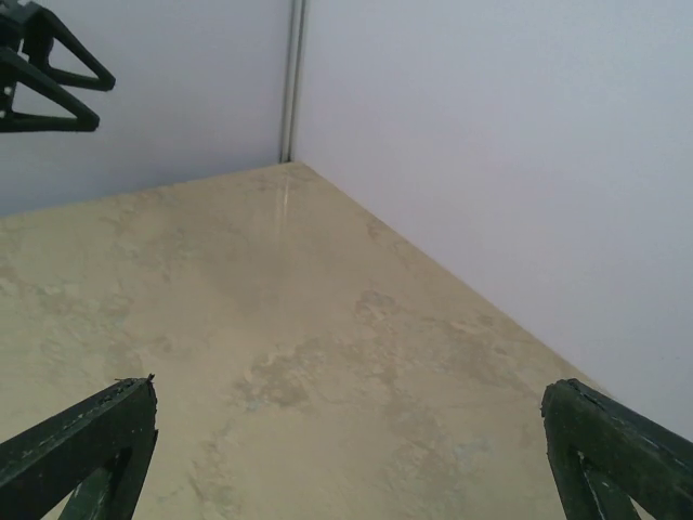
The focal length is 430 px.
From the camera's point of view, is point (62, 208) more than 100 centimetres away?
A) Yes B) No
B
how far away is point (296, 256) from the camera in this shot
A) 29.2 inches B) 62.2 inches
A
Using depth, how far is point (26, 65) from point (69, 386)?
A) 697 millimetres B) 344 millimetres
B
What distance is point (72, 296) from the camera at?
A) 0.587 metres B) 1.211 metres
A
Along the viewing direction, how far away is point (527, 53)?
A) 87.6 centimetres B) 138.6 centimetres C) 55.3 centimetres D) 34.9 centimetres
C
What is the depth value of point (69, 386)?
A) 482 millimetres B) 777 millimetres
A
